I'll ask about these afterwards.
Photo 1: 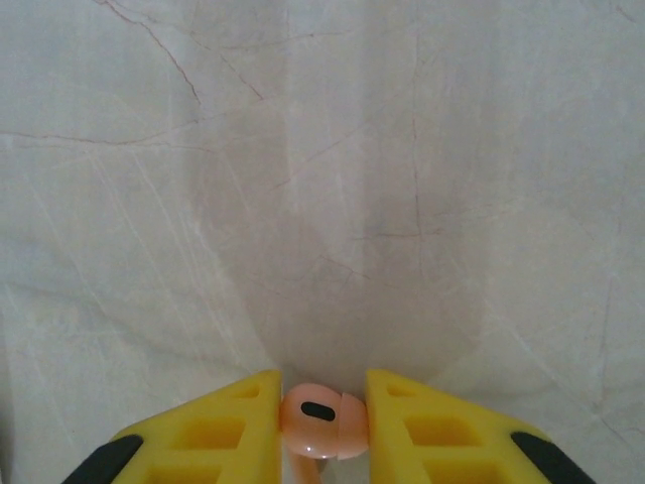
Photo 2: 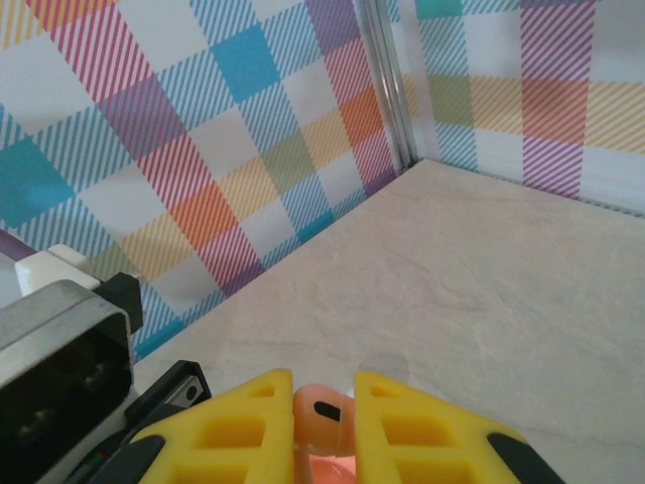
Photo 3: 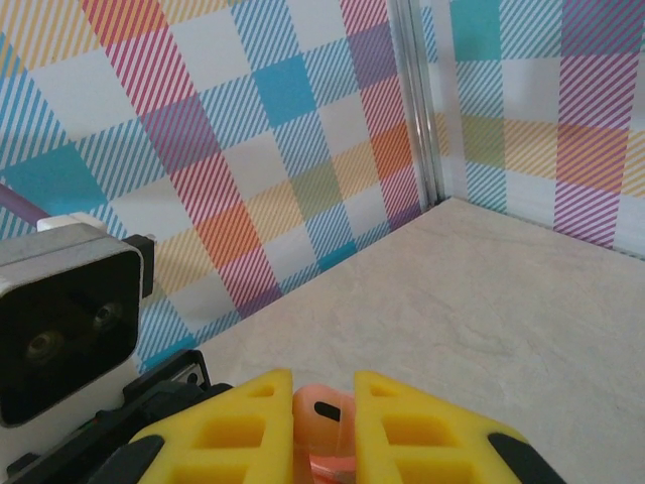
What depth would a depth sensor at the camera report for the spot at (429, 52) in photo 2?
649 mm

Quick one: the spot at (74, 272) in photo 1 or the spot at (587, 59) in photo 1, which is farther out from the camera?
the spot at (74, 272) in photo 1

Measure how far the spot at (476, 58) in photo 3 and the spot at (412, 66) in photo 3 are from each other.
118 mm

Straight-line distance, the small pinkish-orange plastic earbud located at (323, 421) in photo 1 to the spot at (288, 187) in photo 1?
54 mm

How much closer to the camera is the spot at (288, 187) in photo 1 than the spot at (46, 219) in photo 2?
426 mm

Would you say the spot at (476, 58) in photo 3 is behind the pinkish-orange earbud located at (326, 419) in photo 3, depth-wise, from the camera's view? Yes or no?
yes

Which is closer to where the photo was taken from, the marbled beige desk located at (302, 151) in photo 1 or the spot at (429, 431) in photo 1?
the spot at (429, 431) in photo 1

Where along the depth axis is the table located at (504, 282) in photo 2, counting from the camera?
497 mm

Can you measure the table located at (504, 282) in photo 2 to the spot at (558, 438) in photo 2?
193 mm

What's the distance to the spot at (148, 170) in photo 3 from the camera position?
555 mm

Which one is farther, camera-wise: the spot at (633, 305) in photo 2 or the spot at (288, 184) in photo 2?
the spot at (288, 184) in photo 2

